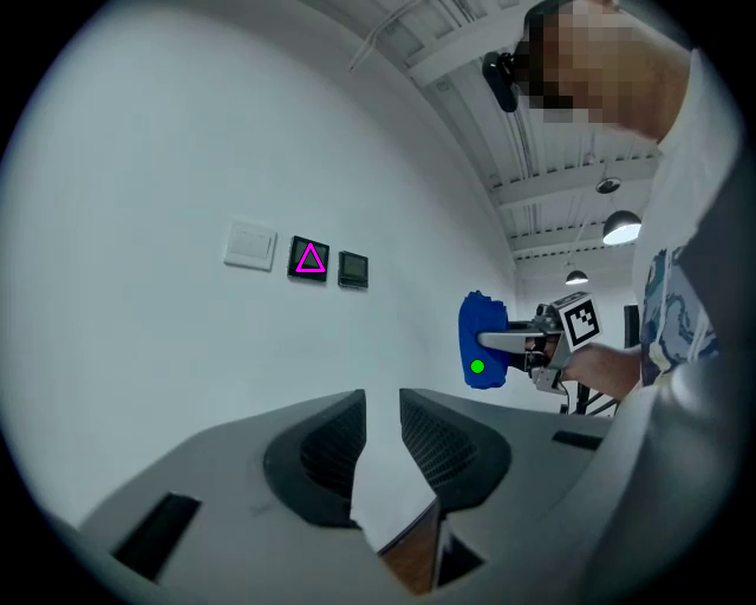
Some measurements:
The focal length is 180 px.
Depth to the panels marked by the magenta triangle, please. From where the picture was taken, the panels marked by the magenta triangle is about 38.3 cm away.
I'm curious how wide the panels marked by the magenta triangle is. The breadth of the panels marked by the magenta triangle is about 8.6 cm.
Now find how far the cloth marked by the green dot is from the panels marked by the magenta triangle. The vector from the panels marked by the magenta triangle to the cloth marked by the green dot has a length of 39.4 cm.
